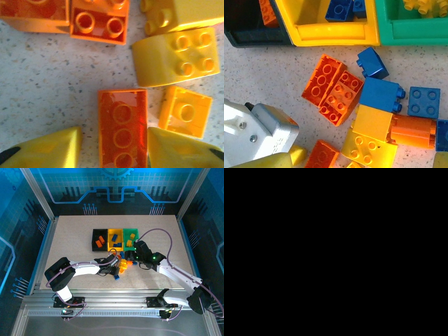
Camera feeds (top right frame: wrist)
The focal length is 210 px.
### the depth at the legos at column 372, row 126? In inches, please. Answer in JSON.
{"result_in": 8.6}

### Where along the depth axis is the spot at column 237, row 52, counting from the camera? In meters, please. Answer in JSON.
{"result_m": 0.389}

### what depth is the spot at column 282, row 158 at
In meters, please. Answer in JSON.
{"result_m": 0.086}

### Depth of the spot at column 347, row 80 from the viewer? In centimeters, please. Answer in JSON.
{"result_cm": 25.5}

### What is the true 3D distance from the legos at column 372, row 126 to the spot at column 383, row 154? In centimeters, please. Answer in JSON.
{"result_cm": 3.4}

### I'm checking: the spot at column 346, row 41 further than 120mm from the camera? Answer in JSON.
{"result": true}

